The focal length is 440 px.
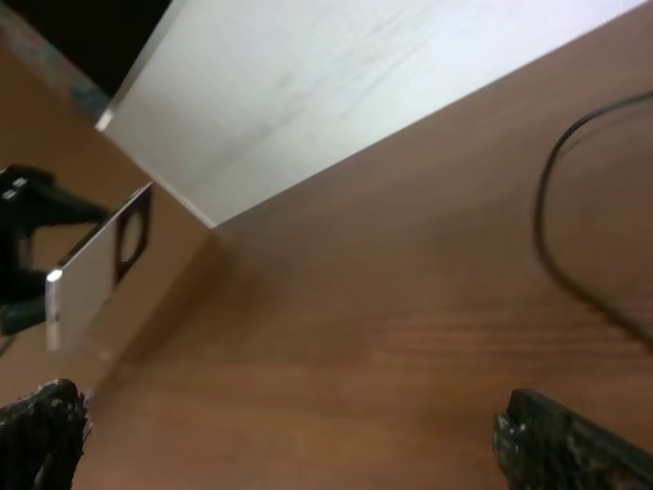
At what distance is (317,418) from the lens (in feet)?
1.210

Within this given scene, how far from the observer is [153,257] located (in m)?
1.046

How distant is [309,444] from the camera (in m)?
0.354

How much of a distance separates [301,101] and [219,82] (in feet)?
0.539

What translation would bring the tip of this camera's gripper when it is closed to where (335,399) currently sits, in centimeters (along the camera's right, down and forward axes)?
(1.4, 9.5, 27.8)

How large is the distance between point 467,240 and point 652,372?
0.620 ft

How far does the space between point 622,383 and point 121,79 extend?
0.983 metres

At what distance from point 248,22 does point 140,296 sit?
0.647 m

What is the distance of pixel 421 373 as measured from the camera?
0.330 meters

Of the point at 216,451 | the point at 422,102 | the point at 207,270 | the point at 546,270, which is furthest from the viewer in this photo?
the point at 207,270

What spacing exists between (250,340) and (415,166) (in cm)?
30.7

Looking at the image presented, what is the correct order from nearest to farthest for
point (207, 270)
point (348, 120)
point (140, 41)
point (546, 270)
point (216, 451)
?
point (546, 270) < point (216, 451) < point (348, 120) < point (140, 41) < point (207, 270)

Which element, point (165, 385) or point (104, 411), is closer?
point (165, 385)

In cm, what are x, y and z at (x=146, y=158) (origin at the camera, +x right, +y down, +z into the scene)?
(-44.3, -21.3, 105.6)

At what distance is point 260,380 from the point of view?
0.471 metres

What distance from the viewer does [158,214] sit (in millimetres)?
1088

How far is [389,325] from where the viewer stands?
393mm

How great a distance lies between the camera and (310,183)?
84.4 cm

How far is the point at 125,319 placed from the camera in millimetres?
966

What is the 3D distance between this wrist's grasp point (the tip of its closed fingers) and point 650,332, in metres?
0.234

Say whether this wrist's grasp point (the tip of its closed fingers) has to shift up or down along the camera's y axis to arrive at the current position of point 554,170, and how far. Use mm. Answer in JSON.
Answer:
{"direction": "up", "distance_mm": 98}

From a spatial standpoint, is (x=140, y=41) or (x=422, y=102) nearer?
(x=422, y=102)

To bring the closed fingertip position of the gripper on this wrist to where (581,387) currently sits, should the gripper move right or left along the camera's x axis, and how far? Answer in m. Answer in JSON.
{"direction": "right", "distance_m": 0.145}

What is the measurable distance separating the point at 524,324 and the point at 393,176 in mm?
342

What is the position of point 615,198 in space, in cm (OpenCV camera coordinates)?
(20.5, -3.3, 32.5)

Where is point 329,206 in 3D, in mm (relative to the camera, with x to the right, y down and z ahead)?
(4, -61, 695)

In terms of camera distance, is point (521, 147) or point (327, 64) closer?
point (521, 147)
